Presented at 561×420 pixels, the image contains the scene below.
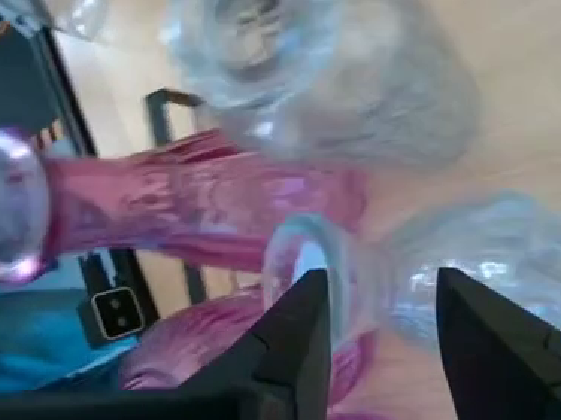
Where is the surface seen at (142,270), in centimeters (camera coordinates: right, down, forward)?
(-13.4, 6.0, 49.4)

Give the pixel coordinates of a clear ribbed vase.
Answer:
(491, 277)

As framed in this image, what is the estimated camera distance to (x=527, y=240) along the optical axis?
191 mm

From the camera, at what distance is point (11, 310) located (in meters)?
1.051

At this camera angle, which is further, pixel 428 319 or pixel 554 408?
pixel 428 319

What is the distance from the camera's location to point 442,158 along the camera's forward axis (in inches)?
8.04

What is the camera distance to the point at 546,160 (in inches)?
7.34

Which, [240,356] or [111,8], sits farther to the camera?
[111,8]

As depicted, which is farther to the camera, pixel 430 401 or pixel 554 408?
pixel 430 401

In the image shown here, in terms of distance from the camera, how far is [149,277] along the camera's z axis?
490mm

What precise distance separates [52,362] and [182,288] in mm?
760

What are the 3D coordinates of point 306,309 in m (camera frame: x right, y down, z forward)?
(0.005, 0.018, 0.086)

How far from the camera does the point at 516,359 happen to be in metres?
0.062

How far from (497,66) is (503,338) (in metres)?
0.161

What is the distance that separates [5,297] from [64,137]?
673 mm

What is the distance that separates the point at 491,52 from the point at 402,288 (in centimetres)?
10.9

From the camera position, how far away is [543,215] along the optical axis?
0.188 m

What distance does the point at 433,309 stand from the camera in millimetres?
209
